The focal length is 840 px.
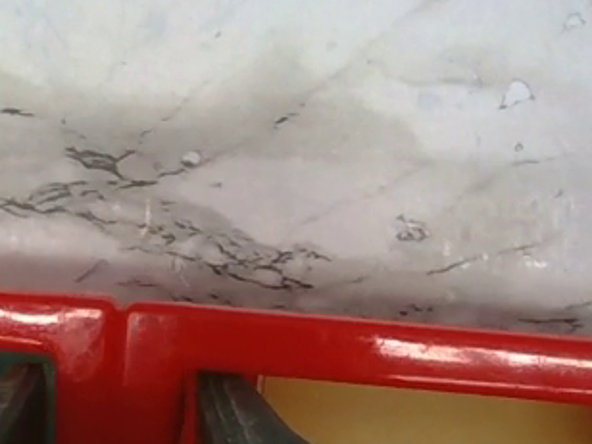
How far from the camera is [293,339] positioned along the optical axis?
134mm

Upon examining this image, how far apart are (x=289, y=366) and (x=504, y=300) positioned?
0.309ft

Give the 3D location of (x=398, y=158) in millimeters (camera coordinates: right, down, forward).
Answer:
(24, -15, 213)

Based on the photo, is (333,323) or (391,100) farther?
(391,100)

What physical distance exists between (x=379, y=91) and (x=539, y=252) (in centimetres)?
5.5

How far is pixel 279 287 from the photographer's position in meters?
0.213

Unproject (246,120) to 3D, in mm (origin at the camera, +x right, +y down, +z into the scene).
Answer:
(-13, -25, 213)

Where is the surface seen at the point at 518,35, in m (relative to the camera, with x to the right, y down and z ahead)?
(0.052, -0.044, 0.214)

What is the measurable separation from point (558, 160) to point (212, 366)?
116 millimetres

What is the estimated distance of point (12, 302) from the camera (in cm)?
13.4

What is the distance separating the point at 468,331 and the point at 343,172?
0.273ft

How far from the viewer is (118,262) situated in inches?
8.37

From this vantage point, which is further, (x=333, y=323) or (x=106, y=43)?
(x=106, y=43)

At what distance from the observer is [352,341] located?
13.4 cm

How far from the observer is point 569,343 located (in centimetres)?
13.6

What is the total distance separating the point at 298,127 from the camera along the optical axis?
213mm

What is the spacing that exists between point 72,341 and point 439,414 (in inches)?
4.18

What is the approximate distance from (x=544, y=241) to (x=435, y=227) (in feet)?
0.085

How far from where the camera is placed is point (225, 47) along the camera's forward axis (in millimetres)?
213

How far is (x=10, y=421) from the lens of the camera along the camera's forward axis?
0.106 m
